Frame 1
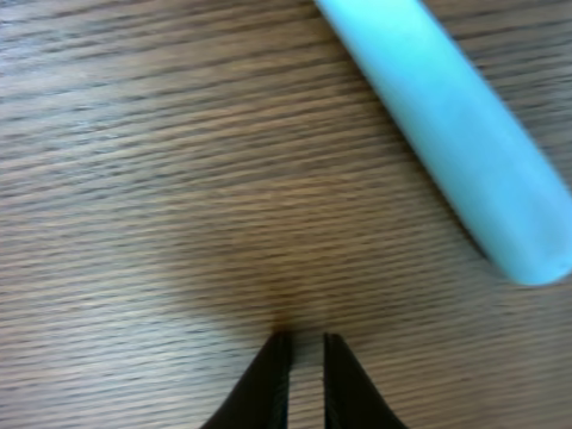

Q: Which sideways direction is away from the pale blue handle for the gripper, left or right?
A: left
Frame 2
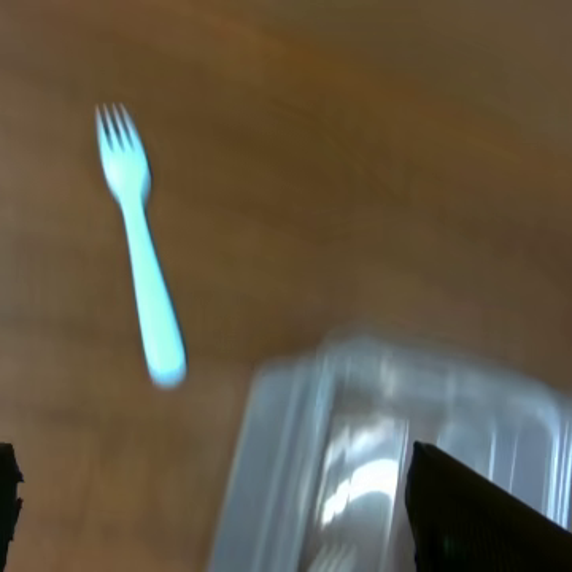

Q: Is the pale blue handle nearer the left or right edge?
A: left
